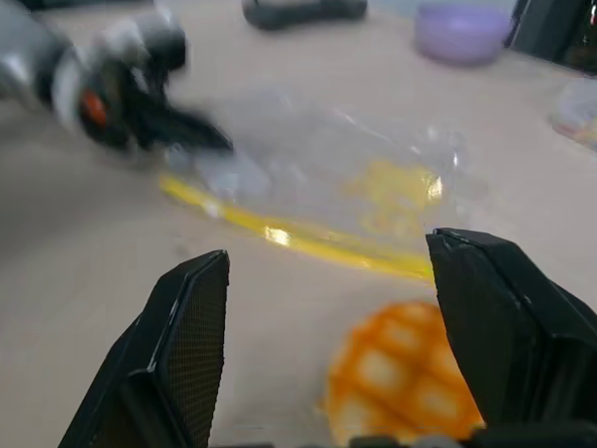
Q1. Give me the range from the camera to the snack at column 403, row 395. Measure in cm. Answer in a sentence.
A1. It's about 15.3 cm away.

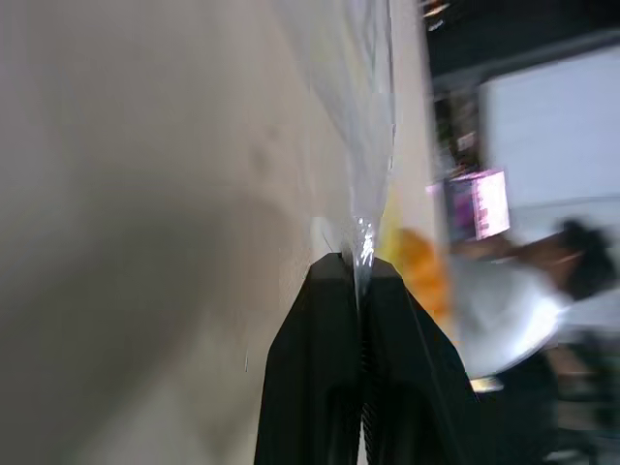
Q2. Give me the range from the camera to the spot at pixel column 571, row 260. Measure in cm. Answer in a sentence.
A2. It's about 98.3 cm away.

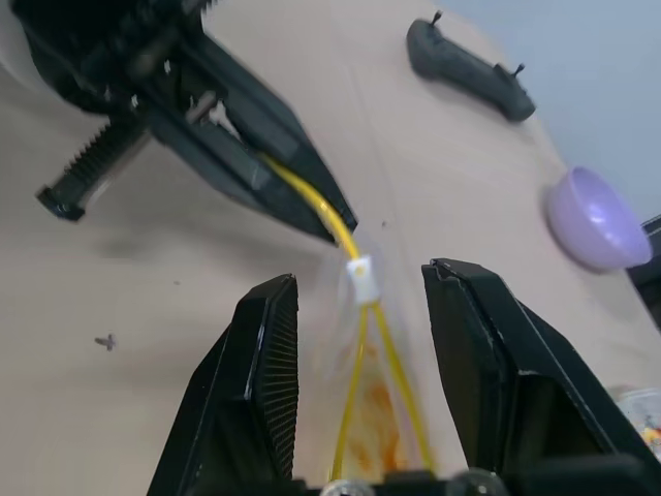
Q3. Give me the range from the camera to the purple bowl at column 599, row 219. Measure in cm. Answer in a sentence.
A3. It's about 48.3 cm away.

